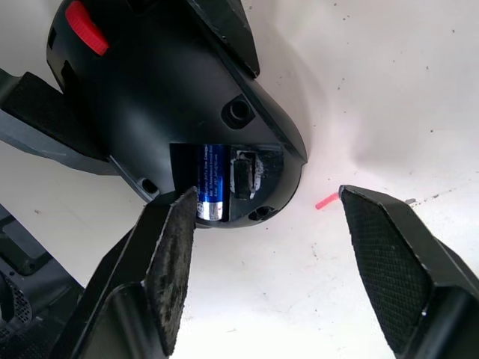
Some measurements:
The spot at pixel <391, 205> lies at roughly 76 millimeters from the camera.
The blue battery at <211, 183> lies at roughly 111 millimeters from the camera.
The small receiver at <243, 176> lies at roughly 107 millimeters from the camera.
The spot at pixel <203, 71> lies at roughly 90 millimeters from the camera.
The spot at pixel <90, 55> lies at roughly 98 millimeters from the camera.
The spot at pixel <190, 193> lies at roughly 108 millimeters from the camera.
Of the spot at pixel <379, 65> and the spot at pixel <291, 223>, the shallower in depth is the spot at pixel <379, 65>.
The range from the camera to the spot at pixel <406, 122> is 114 millimeters.
